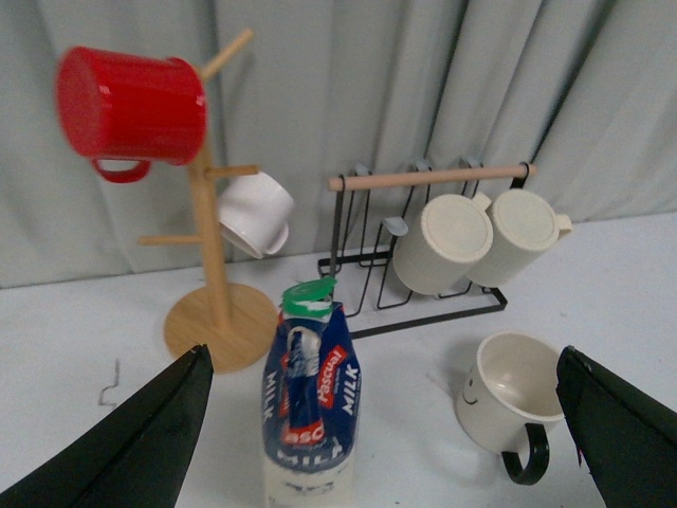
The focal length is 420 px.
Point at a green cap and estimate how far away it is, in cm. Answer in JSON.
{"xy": [304, 301], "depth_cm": 25.1}
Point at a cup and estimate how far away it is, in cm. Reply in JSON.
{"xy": [509, 407], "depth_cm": 34.8}
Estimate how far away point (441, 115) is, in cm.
48.4
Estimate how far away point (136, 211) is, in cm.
44.7
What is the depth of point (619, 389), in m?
0.081
